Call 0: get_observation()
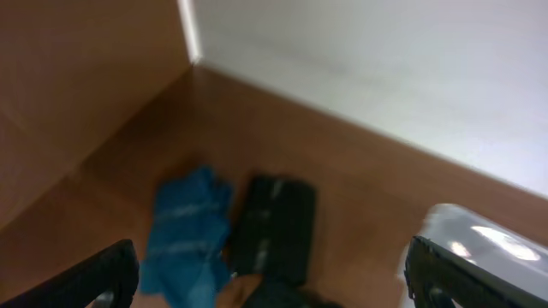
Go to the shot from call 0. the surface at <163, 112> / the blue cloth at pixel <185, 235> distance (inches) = 14
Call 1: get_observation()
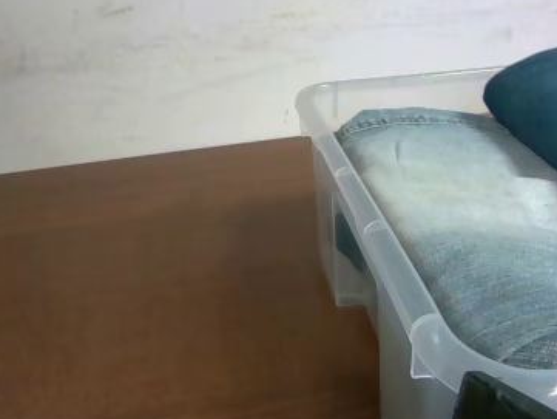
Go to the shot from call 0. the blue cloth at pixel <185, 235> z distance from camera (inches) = 17
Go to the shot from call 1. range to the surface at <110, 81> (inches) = 22
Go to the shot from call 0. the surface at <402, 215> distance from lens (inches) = 22
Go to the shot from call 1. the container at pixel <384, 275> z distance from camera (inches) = 8
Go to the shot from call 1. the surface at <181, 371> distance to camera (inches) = 12
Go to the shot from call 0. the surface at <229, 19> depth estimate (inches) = 25
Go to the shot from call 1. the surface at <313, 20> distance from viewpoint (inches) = 23
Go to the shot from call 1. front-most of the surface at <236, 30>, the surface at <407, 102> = surface at <407, 102>
